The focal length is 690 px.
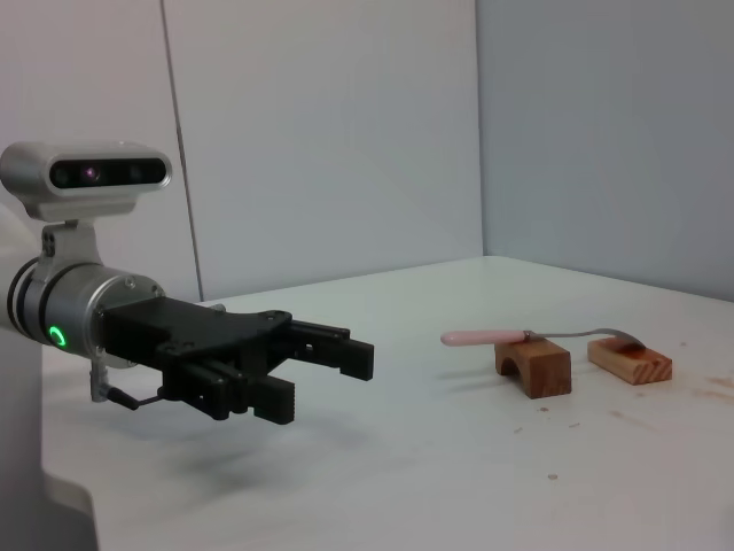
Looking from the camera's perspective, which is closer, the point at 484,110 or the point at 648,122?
the point at 648,122

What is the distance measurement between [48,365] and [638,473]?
19.80 inches

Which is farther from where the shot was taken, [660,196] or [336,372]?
[660,196]

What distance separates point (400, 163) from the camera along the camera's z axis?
93.2 centimetres

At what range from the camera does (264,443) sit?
0.43 meters

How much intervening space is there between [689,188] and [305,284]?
46.3cm

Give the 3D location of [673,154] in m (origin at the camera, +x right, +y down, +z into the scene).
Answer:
(0.306, -0.126, 0.717)

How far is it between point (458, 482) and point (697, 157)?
488mm

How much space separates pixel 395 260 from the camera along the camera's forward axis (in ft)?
3.12

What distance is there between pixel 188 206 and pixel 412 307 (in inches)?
11.83

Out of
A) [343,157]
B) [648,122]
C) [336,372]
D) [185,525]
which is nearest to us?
[185,525]

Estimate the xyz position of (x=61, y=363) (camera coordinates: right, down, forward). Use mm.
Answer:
(-282, 78, 631)

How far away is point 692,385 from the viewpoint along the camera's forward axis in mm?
471

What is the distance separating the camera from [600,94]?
2.577ft

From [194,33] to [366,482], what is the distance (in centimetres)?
61.6

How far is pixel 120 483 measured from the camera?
0.39 m

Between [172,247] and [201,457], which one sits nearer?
[201,457]

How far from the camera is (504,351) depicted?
49.9 cm

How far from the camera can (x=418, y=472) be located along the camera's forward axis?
0.38 meters

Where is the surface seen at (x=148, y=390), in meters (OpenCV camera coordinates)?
(-0.174, 0.088, 0.539)

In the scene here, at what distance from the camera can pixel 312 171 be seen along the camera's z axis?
88.5cm

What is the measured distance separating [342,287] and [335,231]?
0.09 metres

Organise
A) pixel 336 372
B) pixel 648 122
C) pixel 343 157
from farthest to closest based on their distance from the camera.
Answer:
pixel 343 157, pixel 648 122, pixel 336 372
